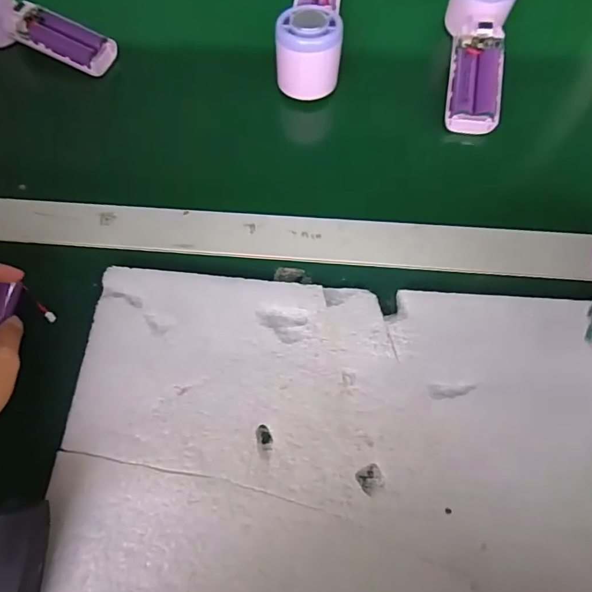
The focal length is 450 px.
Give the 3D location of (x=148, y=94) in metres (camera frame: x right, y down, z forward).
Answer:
(-0.150, -0.204, 0.465)

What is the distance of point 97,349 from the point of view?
0.323 metres

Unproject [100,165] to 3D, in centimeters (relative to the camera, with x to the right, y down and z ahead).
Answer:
(-18.9, -12.5, 43.3)

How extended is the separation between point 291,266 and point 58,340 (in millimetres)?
194

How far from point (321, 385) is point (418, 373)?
0.225 feet

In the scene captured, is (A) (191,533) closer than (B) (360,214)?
Yes

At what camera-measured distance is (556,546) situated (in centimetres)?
27.2

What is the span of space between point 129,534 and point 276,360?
5.89 inches

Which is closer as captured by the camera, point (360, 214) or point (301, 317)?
point (301, 317)

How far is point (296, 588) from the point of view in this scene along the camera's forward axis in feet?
0.863

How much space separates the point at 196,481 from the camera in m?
0.285

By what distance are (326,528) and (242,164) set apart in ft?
1.150

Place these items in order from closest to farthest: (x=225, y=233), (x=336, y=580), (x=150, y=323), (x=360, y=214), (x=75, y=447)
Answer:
(x=336, y=580) < (x=75, y=447) < (x=150, y=323) < (x=225, y=233) < (x=360, y=214)

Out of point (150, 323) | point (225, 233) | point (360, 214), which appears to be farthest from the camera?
point (360, 214)

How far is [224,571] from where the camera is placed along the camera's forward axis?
10.44 inches

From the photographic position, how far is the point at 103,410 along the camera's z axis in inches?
12.05

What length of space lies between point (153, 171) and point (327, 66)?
0.619ft

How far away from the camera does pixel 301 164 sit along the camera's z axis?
479mm

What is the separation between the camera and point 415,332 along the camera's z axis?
1.074 ft

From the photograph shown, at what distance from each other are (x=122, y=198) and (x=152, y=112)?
0.104 meters

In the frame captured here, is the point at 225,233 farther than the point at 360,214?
No

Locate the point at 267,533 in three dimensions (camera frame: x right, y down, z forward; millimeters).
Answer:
(-18, 152, 275)

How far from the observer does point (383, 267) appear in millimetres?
365
